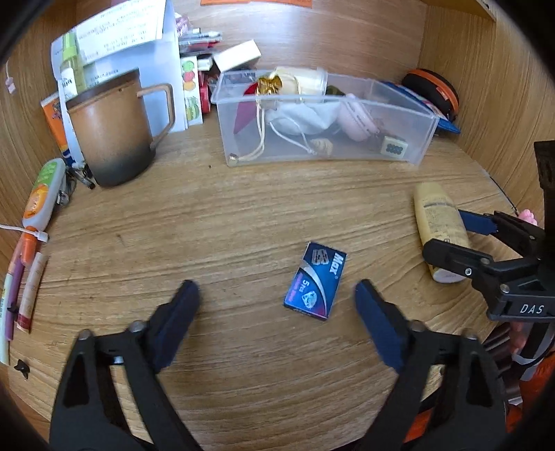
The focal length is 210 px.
Q1. From where this photo was taken, how far away is the brown mug seen at (111, 132) in inches? Just the number.
A1. 6

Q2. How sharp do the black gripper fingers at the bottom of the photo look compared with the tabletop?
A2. The gripper fingers look blurry, while the tabletop is in sharper focus.

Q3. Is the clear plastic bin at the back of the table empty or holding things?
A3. Holding things

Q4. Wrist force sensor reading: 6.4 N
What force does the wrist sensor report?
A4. 6.4 N

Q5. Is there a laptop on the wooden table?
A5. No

